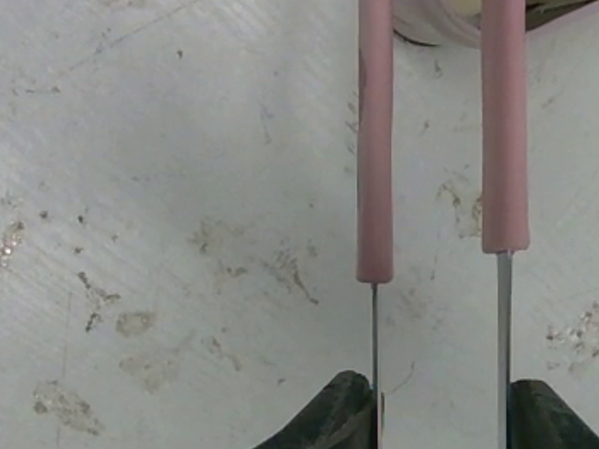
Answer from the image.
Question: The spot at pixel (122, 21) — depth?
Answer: About 212mm

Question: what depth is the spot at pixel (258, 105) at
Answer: About 220mm

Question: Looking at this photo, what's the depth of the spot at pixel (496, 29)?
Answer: About 120mm

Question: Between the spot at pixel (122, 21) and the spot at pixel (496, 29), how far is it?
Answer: About 120mm

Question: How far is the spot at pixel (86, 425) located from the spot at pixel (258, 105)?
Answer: About 107mm

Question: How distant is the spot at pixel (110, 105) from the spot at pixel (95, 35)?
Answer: About 18mm

